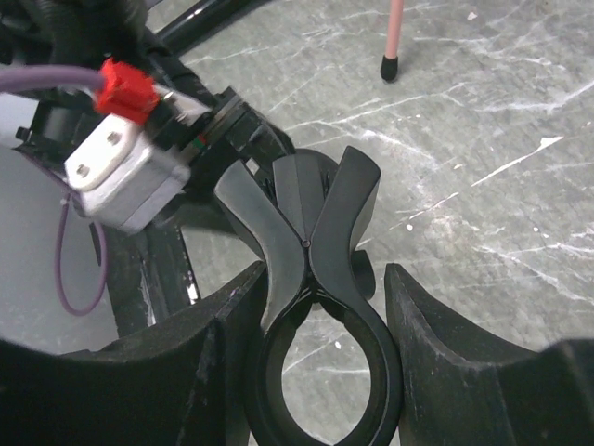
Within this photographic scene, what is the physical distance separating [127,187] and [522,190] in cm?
35.5

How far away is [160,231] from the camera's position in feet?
1.78

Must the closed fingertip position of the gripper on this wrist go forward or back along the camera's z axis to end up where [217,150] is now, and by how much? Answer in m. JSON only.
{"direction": "forward", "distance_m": 0.082}

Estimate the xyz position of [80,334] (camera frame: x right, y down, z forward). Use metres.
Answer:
(-0.275, 0.142, 0.548)

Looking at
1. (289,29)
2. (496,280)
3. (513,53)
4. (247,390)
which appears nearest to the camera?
(247,390)

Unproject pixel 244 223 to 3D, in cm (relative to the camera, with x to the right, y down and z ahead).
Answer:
(-1.6, 0.0, 12.8)

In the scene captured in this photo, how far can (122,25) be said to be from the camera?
216 mm

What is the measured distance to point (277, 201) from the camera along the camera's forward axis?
13.1 cm

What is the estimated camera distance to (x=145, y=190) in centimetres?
18.9

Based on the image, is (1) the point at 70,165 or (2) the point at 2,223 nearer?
(1) the point at 70,165

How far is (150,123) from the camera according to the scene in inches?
7.06

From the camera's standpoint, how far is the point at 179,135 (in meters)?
0.18

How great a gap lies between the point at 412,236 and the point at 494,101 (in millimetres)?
170

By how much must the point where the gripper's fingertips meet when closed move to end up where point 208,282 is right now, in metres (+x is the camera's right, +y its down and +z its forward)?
(-0.116, 0.053, 0.347)

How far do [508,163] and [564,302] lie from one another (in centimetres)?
14.4

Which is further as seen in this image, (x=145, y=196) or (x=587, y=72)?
(x=587, y=72)

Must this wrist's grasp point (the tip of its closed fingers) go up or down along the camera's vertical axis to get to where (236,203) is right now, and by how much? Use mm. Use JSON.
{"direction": "up", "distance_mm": 24}

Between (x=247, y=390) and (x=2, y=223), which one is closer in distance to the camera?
(x=247, y=390)

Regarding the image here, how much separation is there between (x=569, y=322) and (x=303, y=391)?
26.4cm

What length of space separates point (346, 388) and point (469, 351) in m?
0.36

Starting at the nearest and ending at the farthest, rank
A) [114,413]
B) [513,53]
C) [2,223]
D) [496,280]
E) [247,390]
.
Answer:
[114,413]
[247,390]
[496,280]
[513,53]
[2,223]

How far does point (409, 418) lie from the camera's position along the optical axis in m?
0.09

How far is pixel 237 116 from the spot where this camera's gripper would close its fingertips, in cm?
11.9

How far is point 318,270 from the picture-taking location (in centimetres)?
11.7

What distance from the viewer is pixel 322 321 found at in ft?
1.40

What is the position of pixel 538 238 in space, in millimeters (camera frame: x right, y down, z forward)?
(231, 15, 361)

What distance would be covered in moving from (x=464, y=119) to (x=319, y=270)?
36.9 cm
